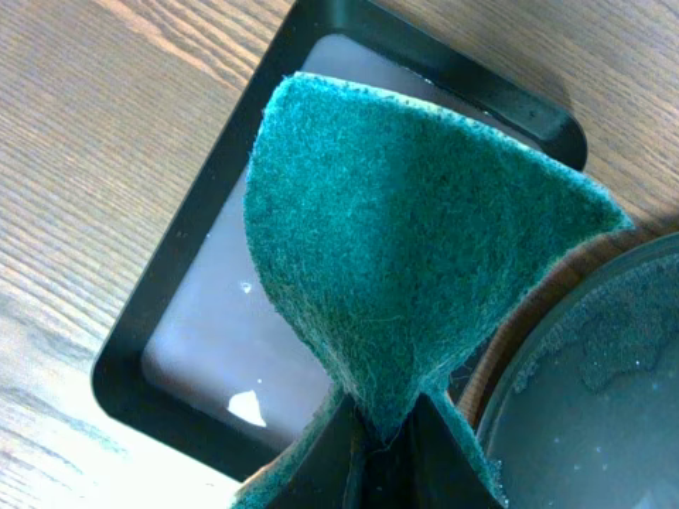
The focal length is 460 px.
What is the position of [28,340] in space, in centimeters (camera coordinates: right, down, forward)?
(-19.4, 5.4, 30.7)

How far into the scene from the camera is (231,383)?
29.8cm

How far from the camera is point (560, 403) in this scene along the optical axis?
11.17 inches

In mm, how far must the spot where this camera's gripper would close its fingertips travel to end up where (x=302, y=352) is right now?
206

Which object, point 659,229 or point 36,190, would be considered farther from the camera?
point 36,190

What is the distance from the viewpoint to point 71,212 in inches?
12.07

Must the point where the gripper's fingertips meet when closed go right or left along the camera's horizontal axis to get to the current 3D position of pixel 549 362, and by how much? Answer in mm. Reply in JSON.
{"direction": "right", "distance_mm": 127}

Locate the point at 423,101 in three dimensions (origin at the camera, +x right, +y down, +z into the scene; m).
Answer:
(0.053, -0.097, 0.286)

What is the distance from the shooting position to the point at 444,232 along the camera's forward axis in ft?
0.26

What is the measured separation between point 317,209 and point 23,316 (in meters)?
0.30

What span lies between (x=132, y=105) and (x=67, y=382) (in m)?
0.18

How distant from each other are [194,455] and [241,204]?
0.15 meters

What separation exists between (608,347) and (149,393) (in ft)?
0.96

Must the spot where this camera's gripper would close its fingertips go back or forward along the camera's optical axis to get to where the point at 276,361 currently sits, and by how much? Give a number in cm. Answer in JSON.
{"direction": "forward", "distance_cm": 20.2}

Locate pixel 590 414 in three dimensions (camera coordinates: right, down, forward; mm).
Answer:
(163, 105, 282)

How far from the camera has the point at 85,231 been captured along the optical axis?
30.6cm

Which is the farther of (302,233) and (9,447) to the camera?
(9,447)

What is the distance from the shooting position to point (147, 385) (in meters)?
0.30

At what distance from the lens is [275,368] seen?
29.7cm

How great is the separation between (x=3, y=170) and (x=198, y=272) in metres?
0.14

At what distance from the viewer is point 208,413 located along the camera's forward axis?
298 mm

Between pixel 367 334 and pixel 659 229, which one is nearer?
pixel 367 334

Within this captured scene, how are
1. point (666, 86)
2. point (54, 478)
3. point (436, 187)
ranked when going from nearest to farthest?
point (436, 187) < point (666, 86) < point (54, 478)

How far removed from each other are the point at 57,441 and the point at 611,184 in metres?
0.39

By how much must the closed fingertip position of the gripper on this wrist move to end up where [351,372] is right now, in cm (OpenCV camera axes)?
(-0.6, -1.3, -1.1)

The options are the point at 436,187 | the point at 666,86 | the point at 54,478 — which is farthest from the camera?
the point at 54,478

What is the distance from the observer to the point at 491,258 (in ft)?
0.26
